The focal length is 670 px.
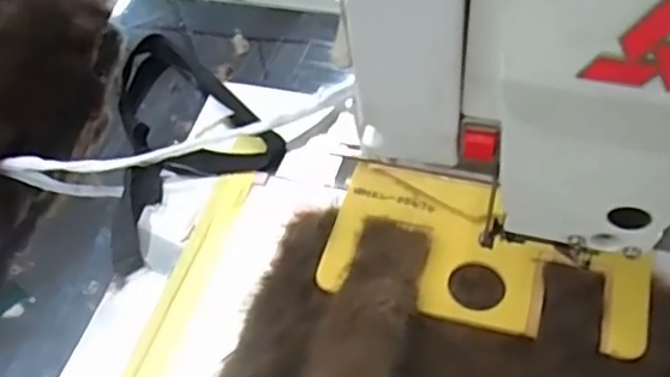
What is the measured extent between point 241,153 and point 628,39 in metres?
0.301

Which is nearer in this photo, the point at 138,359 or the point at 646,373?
the point at 646,373

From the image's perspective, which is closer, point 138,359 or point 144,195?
point 138,359

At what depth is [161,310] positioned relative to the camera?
404 mm

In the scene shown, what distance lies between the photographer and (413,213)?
412 millimetres

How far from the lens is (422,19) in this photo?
0.236 meters

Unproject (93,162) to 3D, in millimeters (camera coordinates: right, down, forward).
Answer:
(-168, -18, 468)

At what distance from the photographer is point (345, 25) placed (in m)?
0.250

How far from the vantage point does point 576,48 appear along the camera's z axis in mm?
216

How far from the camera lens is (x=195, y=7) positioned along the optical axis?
1.888 feet

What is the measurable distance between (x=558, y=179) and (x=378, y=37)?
0.317 feet

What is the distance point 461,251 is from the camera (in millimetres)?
394

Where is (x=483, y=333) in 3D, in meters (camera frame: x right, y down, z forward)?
(0.081, 0.079, 0.365)

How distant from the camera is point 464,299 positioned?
377 millimetres

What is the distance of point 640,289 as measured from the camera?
14.52 inches

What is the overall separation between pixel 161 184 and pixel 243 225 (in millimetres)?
70

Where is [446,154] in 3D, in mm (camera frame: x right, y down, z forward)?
(48, -15, 288)

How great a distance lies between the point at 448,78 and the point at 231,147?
239 mm

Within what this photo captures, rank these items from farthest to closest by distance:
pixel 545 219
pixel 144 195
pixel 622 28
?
pixel 144 195 > pixel 545 219 > pixel 622 28

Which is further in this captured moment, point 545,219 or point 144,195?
point 144,195

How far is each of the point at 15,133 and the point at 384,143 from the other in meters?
0.329

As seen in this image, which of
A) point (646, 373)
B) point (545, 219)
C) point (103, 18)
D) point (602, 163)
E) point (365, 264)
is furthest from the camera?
point (103, 18)

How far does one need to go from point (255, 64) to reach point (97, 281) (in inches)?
8.25
